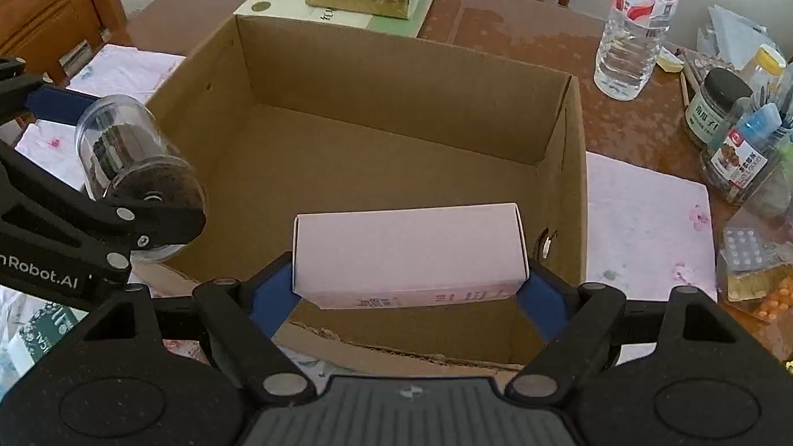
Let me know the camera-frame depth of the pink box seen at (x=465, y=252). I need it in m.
approximately 0.123 m
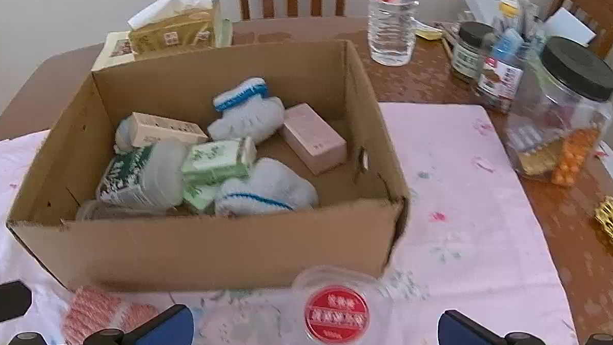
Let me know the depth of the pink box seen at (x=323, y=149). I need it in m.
approximately 0.364 m
